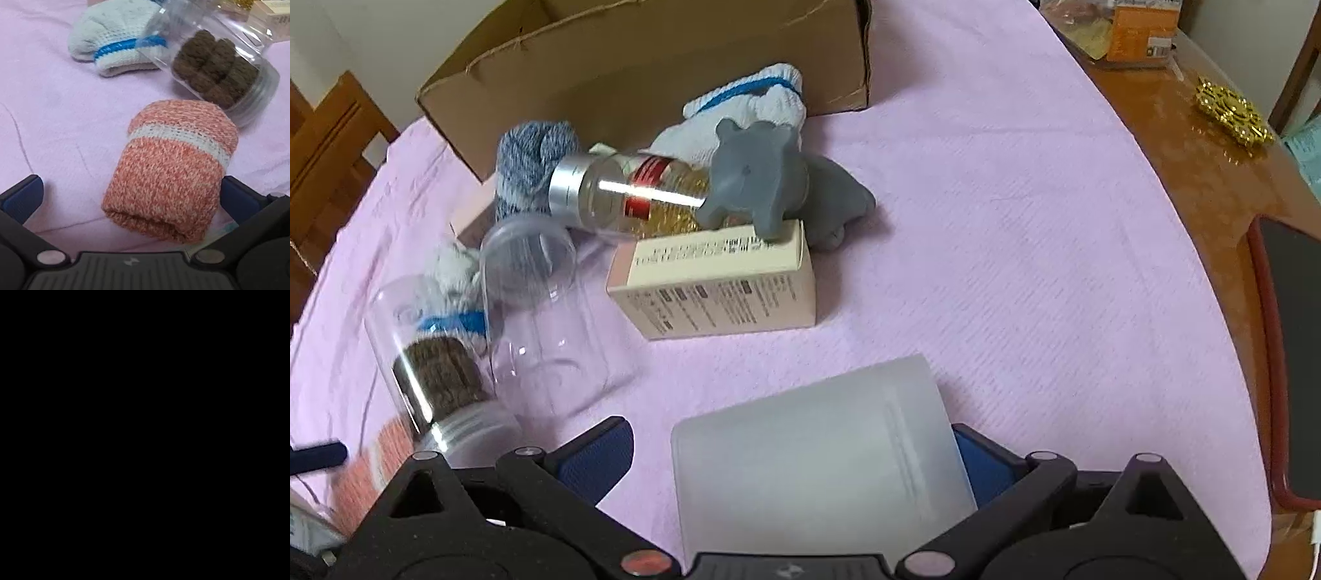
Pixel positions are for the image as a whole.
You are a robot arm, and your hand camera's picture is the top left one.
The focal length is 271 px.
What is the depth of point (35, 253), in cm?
6.1
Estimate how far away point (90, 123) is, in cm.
18.9
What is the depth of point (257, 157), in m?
0.179
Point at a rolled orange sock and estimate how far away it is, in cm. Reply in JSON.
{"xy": [170, 171], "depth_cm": 13.4}
